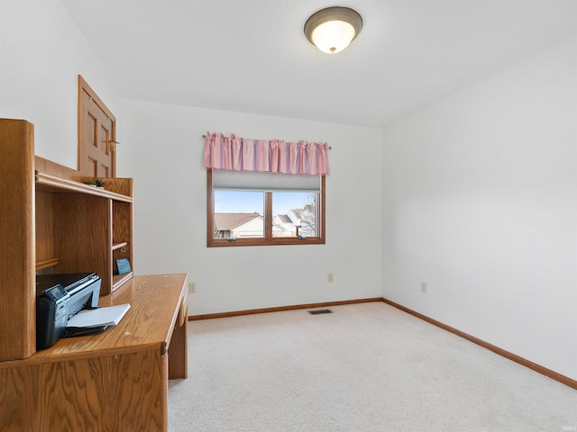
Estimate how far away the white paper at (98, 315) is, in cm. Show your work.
Opposite edges: (67, 322), (126, 313)
Real size ~ 23.9 cm
Apparent size = sqrt((126 - 67)**2 + (322 - 313)**2) = 60 px
Focal length ~ 270 px
Depth = focal length * real size / apparent size = 270 * 23.9 / 60 = 107.5 cm
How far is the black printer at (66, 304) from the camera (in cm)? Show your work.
Opposite edges: (44, 275), (44, 349)
Real size ~ 26.8 cm
Apparent size = 349 - 275 = 74 px
Depth = focal length * real size / apparent size = 270 * 26.8 / 74 = 97.8 cm
